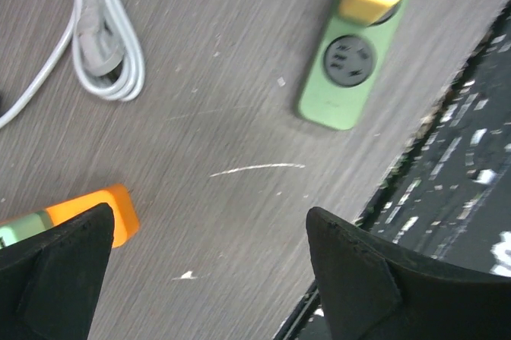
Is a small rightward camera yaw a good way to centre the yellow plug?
Yes.

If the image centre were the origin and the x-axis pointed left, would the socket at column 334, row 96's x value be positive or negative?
Negative.

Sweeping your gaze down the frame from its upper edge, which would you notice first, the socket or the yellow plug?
The yellow plug.

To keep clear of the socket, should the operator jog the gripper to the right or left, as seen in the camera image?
Left.

